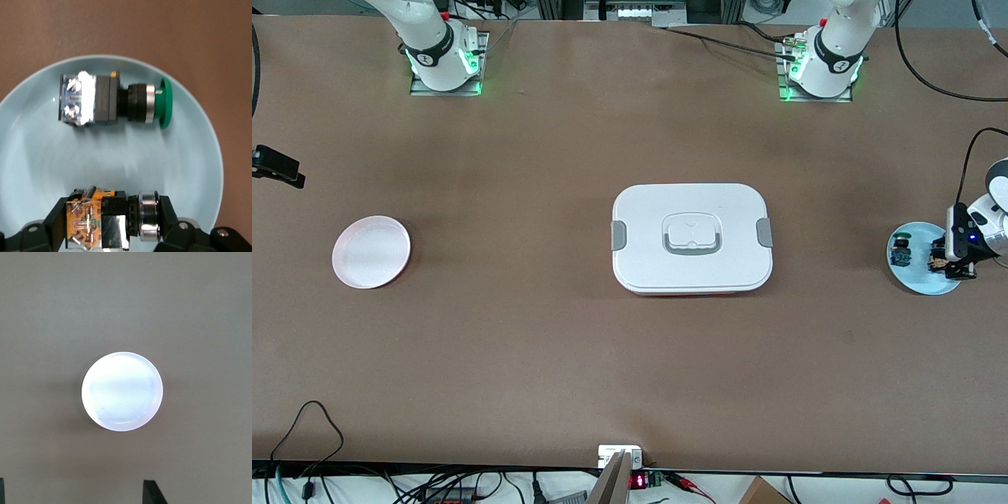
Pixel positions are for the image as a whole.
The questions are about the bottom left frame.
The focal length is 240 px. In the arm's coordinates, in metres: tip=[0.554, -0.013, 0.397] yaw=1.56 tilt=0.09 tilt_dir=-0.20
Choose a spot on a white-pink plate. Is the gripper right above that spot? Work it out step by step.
White-pink plate: pixel (120, 391)
Going straight down, the gripper lands at: (87, 390)
Error right in the image ≈ 0.078 m
Error up in the image ≈ -0.004 m
Image right, in the arm's axes = (cos(yaw), sin(yaw)) = (cos(1.56), sin(1.56)) = (0.011, 1.000)
Image up, in the arm's axes = (-sin(yaw), cos(yaw)) = (-1.000, 0.011)
Move = error right × image right + error up × image up = 0.078 × (0.011, 1.000) + (-0.004) × (-1.000, 0.011) = (0.005, 0.078) m
Target = tip + move = (0.554, -0.013) + (0.005, 0.078) = (0.559, 0.065) m
Length of the move = √(0.005² + 0.078²) = 0.078 m
Lined up (within 0.02 m)? 0.078 ≥ 0.02, so no
